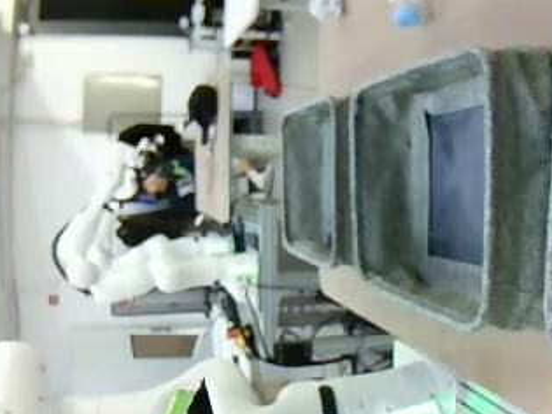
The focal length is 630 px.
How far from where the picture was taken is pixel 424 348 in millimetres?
727

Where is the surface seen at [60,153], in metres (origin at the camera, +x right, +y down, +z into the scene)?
(-1.933, -0.477, 5.502)

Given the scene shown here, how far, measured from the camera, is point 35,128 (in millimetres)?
5471

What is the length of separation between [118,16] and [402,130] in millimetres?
5515

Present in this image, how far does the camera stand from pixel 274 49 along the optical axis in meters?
5.565

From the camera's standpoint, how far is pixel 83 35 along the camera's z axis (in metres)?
5.619

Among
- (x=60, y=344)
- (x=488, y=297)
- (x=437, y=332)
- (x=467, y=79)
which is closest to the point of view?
(x=488, y=297)

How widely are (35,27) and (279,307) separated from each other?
4277 mm

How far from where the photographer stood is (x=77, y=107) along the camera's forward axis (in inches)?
219.16

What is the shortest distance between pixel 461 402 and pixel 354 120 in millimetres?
477

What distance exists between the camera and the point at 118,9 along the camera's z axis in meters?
5.704

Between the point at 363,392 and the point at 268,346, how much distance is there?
1486 mm

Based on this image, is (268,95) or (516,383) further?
(268,95)

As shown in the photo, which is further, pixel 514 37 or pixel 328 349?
pixel 328 349

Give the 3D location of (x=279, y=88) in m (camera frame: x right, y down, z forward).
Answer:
(0.017, -1.000, 5.373)

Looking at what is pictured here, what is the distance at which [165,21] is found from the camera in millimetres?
5776

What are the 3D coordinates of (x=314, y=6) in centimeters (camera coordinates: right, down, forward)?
(5.8, -33.2, 102.4)

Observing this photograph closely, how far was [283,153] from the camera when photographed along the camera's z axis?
1049mm

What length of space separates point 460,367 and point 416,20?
0.387 m

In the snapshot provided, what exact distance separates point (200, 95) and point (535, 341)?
2172mm

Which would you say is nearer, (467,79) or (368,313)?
(467,79)

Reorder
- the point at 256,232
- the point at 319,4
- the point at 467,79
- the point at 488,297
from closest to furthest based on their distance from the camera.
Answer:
the point at 488,297 < the point at 467,79 < the point at 319,4 < the point at 256,232

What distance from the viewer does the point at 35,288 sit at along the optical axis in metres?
5.336
